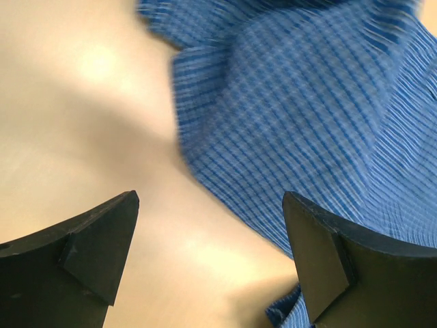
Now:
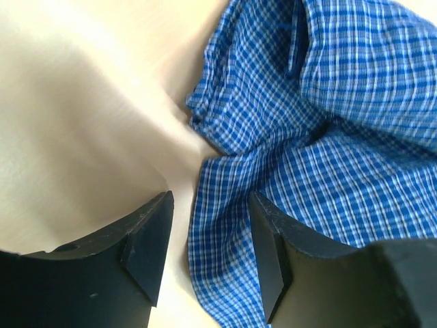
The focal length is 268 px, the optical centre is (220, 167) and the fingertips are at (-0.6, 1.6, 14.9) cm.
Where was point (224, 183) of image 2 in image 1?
[190, 72]
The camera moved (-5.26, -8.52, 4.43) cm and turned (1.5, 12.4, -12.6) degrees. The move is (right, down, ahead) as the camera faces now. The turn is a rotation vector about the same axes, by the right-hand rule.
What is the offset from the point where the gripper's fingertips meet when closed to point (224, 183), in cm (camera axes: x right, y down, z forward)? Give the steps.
Match in image 1: (190, 72)
Lens distortion: small
Without the rotation = (190, 72) rotated by (-1.5, -12.4, 12.6) degrees = (152, 65)
Shift in y = 65 - 183 = -118 px
Pixels from centre = 65 - 167 = -102 px
Depth = (focal length * move down - pixels from centre * move ahead) / shift = (268 * (-8.52) - (-102) * 4.43) / (-118) = (-2283.36 - (-451.86)) / (-118) = -1831.5 / (-118) = 15.5 cm
Right of the camera = (x - centre x) * depth / focal length = (224 - 220) * 15.5 / 268 = 0.2 cm
Down from the camera = (y - centre y) * depth / focal length = (183 - 167) * 15.5 / 268 = 0.9 cm
From the fingertips = (right, down, depth) - fingertips = (0.2, 0.9, 15.5) - (-0.6, 1.6, 14.9) = (0.8, -0.7, 0.6) cm
Between the fingers? maybe
